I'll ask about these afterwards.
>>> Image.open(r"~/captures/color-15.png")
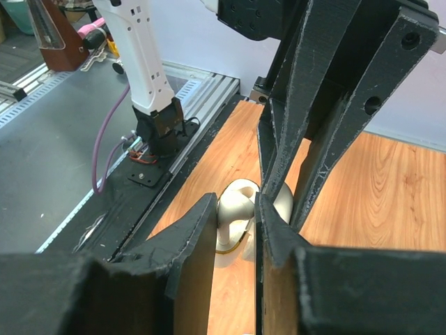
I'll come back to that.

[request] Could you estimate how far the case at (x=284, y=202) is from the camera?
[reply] 15.5 centimeters.
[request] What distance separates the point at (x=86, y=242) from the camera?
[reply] 55.3 centimeters.
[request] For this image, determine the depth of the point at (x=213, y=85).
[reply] 82.3 centimeters.
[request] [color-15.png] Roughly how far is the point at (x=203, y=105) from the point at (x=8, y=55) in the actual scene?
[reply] 249.7 centimeters.
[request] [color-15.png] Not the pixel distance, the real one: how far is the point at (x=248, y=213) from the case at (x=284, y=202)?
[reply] 2.5 centimeters.
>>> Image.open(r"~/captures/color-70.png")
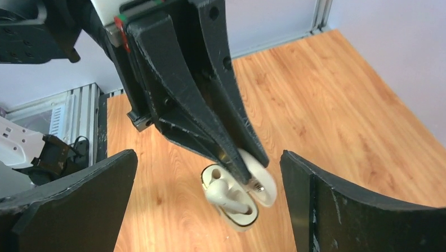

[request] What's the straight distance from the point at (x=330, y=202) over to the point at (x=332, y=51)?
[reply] 69.1 centimeters.
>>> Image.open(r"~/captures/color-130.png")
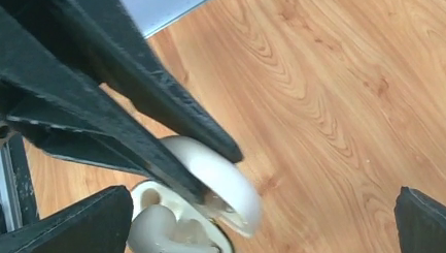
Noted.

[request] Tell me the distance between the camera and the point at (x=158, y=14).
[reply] 73.9 centimeters.
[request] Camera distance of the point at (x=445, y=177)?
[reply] 44.1 centimeters.
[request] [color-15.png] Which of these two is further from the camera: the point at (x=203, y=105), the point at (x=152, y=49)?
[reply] The point at (x=203, y=105).
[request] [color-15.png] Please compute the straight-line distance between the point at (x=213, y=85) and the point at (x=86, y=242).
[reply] 49.9 centimeters.
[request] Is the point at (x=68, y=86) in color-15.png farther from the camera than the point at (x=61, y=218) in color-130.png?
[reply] Yes.
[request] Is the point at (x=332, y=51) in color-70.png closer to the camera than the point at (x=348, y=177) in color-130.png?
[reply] No.
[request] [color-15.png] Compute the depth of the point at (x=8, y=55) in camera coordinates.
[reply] 248.6 centimeters.
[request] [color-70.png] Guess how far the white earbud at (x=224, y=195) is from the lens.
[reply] 16.7 centimeters.
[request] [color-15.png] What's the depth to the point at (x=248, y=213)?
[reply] 14.1 centimeters.
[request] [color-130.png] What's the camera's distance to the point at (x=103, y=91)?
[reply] 14.6 centimeters.
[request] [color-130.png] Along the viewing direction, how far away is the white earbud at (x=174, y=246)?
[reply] 15.2 centimeters.
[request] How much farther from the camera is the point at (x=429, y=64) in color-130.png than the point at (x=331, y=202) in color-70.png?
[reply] 42.9 centimeters.
